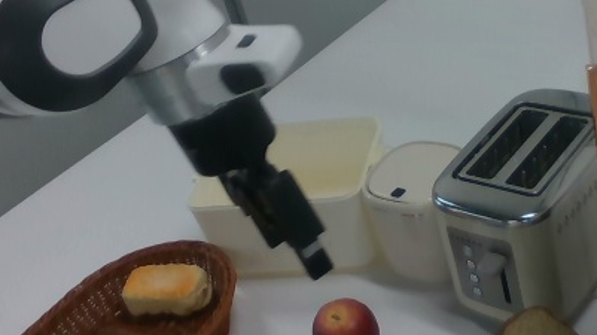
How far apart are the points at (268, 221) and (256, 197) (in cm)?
2.1
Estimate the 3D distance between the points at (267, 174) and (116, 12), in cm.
18.0
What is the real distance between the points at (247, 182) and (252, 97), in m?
0.067
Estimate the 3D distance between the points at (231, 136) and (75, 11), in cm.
15.8
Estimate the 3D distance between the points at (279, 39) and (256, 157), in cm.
9.7
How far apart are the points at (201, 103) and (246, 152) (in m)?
0.055
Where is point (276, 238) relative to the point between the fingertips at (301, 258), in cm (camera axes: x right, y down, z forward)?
-2.6, -1.3, 3.3
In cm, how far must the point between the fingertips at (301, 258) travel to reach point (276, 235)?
4.5
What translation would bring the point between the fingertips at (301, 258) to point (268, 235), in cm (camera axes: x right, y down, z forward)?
-3.3, -1.6, 2.9
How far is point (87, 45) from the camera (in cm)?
58.4
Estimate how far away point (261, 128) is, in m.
0.705
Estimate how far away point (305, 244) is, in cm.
69.8
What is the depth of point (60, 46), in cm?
57.3
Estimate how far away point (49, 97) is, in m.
0.580
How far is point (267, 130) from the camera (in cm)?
71.2
